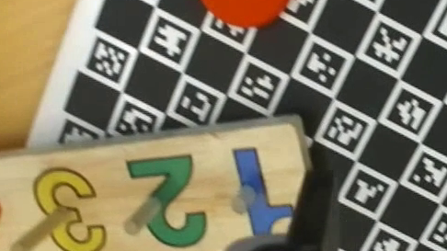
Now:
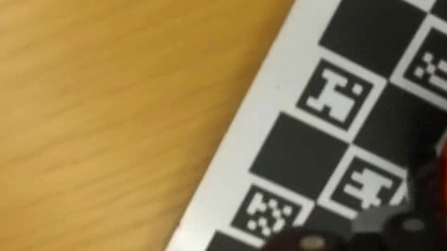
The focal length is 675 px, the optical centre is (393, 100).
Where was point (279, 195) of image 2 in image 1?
[114, 44]
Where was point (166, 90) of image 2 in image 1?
out of view
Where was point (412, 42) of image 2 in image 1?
out of view
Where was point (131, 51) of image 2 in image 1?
out of view
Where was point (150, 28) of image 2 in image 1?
out of view
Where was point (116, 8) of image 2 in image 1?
out of view
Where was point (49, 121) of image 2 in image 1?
out of view
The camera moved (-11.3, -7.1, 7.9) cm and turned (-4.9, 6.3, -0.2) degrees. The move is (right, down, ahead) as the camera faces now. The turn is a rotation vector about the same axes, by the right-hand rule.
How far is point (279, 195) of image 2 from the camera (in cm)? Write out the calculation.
Same point in image 1: (114, 44)
Lens distortion: small
Without the rotation = (114, 44) rotated by (4.9, -6.3, 0.2) degrees = (19, -21)
Shift in x = 19 − 279 = -260 px
Pixels from centre = 19 − 393 = -374 px
Depth = (focal length × move right − pixels from centre × move ahead) / shift = (675 × (-11.3) − (-374) × 7.9) / (-260) = (-7627.5 − (-2954.6)) / (-260) = -4672.9 / (-260) = 18.0 cm
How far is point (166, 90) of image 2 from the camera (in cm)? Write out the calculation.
Same point in image 1: out of view, so can't triangulate
Depth by eye ≈ 17.3 cm
